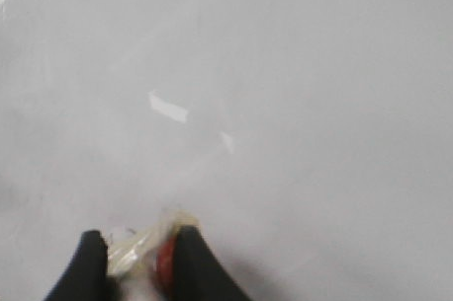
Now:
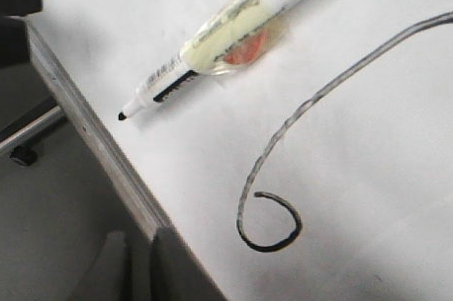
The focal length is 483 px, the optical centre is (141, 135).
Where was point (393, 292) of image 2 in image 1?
out of view
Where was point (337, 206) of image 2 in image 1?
out of view
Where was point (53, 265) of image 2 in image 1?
out of view
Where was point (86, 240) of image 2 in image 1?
out of view
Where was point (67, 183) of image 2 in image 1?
out of view
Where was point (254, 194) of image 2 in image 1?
out of view
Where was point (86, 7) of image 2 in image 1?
out of view
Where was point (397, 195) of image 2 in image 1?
out of view
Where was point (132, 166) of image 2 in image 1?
out of view
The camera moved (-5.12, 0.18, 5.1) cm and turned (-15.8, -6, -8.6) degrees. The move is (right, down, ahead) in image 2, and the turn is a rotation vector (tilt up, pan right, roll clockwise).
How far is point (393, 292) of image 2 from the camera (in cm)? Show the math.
Match in image 1: out of view, so can't triangulate
Estimated depth ≈ 18.5 cm
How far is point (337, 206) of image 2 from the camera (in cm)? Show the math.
Match in image 1: out of view, so can't triangulate
Estimated depth ≈ 19.9 cm
